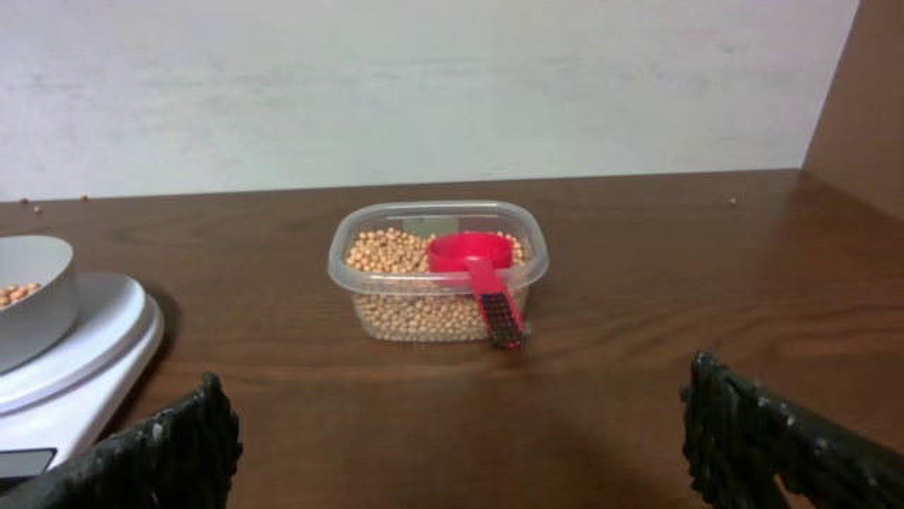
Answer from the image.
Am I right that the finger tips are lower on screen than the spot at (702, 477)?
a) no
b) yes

a)

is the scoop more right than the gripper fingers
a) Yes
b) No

a)

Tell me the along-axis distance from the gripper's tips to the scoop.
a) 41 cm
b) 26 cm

b)

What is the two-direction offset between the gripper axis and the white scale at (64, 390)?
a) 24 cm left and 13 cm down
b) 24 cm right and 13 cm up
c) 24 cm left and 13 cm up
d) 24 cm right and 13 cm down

a)

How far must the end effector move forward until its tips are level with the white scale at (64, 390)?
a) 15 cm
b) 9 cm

a)

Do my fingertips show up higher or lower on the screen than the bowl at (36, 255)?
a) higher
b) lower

b)

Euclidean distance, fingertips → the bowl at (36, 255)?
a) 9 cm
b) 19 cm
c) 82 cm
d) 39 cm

d)

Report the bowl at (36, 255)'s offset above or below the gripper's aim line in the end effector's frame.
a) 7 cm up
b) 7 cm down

b)

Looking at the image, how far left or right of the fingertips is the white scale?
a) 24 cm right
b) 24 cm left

b)

